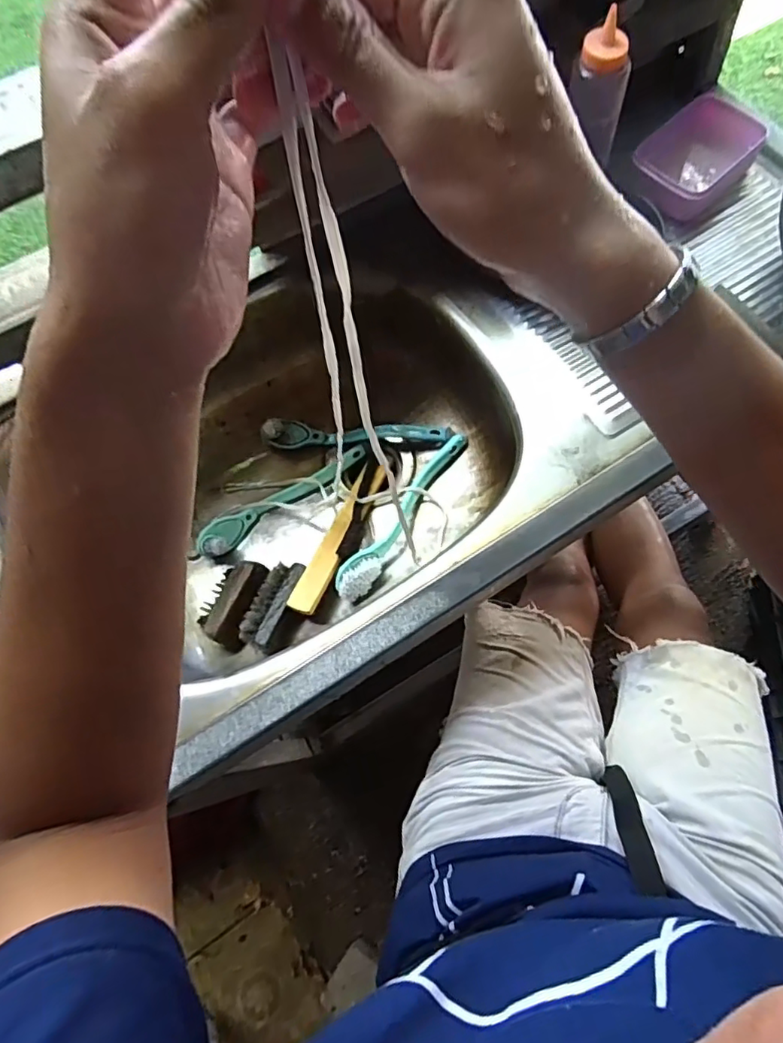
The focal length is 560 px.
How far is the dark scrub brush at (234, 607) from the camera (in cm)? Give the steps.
Edge pixels: (253, 561), (223, 648)
True size parallel to the image plane ≈ 10.3 cm
Size in the image = √((253 - 223)² + (648 - 561)²) = 92 px
Distance from the camera = focal length · true size / size in the image = 560 · 10.3 / 92 = 62.7 cm
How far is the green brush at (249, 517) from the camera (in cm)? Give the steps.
Edge pixels: (195, 555), (361, 444)
True size parallel to the image plane ≈ 24.2 cm
Size in the image = √((361 - 195)² + (555 - 444)²) = 200 px
Distance from the camera = focal length · true size / size in the image = 560 · 24.2 / 200 = 67.8 cm
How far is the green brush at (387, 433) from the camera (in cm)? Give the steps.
Edge pixels: (260, 434), (446, 443)
True size parallel to the image plane ≈ 23.2 cm
Size in the image = √((446 - 260)² + (443 - 434)²) = 186 px
Distance from the camera = focal length · true size / size in the image = 560 · 23.2 / 186 = 69.8 cm
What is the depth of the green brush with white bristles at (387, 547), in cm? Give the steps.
Edge pixels: (465, 435), (341, 599)
True size parallel to the image plane ≈ 24.2 cm
Size in the image = √((465 - 341)² + (599 - 435)²) = 206 px
Distance from the camera = focal length · true size / size in the image = 560 · 24.2 / 206 = 65.8 cm
